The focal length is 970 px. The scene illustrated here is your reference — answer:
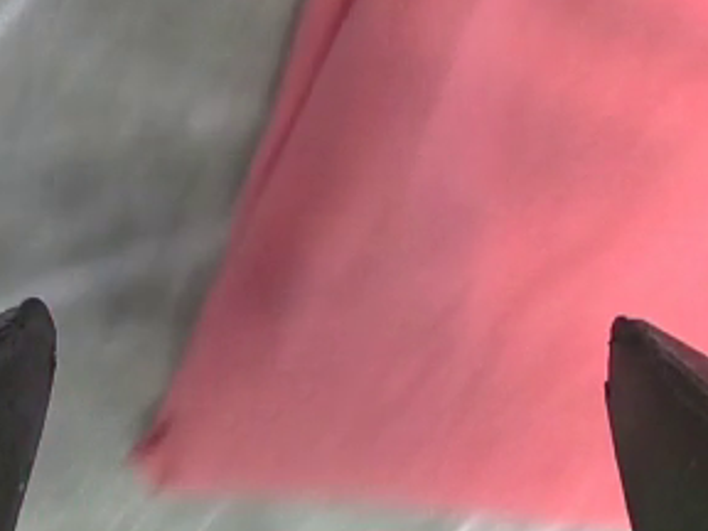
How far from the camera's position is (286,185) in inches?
8.05

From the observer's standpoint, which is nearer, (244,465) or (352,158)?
(352,158)

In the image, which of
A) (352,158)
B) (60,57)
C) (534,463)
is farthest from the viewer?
(534,463)

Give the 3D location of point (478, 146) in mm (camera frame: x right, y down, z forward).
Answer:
(27, -26, 207)

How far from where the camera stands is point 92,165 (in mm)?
187

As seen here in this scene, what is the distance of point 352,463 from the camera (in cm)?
24.1

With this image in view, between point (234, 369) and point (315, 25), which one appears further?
point (234, 369)

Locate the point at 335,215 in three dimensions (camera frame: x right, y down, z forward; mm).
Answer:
(-4, -11, 212)

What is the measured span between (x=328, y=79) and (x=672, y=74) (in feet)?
0.256

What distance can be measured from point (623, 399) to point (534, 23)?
0.090m

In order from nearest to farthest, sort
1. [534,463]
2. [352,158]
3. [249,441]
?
[352,158] → [249,441] → [534,463]

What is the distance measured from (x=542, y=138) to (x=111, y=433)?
0.115m

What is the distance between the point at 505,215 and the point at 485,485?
3.10 inches

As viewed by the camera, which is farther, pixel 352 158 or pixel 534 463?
pixel 534 463

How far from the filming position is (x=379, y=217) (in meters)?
0.213

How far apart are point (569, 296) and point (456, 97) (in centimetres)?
5.9

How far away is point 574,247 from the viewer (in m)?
0.223

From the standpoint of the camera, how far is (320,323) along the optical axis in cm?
22.3

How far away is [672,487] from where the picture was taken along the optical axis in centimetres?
11.7

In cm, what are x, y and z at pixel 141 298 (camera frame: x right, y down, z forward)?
(-4.5, 0.7, 20.4)

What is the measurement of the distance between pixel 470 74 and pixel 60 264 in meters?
0.092

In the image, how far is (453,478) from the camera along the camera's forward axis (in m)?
0.249

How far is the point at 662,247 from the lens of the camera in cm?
23.2
